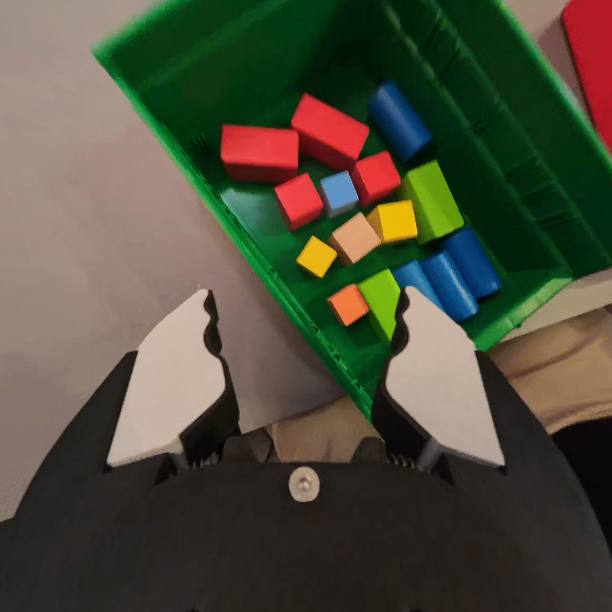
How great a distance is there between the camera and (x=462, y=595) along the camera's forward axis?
0.122ft

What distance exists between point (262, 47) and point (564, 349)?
42.0 centimetres

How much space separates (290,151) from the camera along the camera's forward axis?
20.8 cm

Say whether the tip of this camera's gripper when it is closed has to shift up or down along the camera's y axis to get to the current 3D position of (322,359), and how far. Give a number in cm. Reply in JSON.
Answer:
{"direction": "down", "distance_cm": 4.2}

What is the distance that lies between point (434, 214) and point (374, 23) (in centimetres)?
16.3

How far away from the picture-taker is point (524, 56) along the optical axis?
155 millimetres

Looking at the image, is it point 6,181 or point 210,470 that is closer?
point 210,470

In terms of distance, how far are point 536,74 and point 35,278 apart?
0.40m

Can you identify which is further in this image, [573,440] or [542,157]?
[573,440]

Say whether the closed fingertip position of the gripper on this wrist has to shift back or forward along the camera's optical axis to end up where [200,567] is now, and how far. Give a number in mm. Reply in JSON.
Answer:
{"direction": "back", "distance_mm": 103}

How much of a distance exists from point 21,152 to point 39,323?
148 millimetres

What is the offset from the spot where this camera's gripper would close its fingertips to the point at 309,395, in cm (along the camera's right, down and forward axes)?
(0.3, 9.4, 9.8)

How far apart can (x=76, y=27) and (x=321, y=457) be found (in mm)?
453

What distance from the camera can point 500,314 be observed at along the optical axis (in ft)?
0.66

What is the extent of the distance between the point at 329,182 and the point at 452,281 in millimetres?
136

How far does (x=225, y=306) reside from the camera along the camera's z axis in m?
0.23

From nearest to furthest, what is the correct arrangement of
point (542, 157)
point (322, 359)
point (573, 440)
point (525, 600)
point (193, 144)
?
1. point (525, 600)
2. point (322, 359)
3. point (542, 157)
4. point (193, 144)
5. point (573, 440)

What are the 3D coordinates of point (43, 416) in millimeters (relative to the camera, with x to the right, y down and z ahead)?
(-225, 94, 220)

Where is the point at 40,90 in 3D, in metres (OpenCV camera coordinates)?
(-0.230, -0.187, 0.222)

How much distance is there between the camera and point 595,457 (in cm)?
22.4

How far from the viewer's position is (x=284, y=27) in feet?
0.60

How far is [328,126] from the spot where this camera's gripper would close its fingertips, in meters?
0.16

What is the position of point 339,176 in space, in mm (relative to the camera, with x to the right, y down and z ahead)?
(28, -110, 217)

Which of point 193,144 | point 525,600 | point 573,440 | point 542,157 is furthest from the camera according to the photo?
point 573,440

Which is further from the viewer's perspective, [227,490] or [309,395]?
[309,395]

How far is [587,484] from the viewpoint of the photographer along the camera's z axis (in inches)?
8.19

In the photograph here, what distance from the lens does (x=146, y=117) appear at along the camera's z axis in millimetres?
136
